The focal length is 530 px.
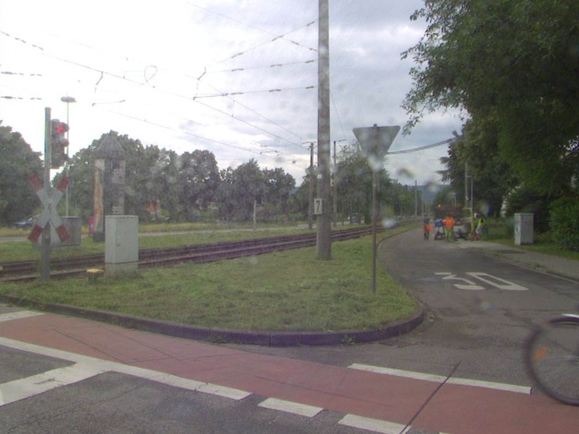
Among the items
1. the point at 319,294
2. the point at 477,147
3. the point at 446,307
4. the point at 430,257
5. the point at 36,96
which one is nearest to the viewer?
the point at 319,294

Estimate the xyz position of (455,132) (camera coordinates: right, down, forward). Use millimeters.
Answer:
(18367, -9109, 61800)

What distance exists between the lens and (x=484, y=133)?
40.3 meters

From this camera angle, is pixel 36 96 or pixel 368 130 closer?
pixel 368 130

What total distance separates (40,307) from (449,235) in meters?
30.6

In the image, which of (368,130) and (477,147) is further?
(477,147)

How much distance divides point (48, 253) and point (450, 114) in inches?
721

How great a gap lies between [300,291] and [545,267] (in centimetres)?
1090

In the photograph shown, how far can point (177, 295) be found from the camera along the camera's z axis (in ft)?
29.0

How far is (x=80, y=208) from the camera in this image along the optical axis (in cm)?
6999

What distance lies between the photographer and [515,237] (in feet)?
95.2

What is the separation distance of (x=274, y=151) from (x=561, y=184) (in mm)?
15423

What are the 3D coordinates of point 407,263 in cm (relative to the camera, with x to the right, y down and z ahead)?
(411, 158, 1943)

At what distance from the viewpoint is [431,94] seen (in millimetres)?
25794

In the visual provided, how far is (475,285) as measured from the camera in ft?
43.9

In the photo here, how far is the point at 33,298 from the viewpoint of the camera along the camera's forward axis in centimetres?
856

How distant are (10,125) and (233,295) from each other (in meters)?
59.9

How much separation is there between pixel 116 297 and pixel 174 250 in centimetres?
1631

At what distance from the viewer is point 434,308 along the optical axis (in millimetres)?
9862

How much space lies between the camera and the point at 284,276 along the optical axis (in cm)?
1239

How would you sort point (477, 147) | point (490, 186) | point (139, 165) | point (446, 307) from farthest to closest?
point (139, 165) → point (490, 186) → point (477, 147) → point (446, 307)

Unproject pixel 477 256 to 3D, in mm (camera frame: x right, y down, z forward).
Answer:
(7695, 1555, 23018)
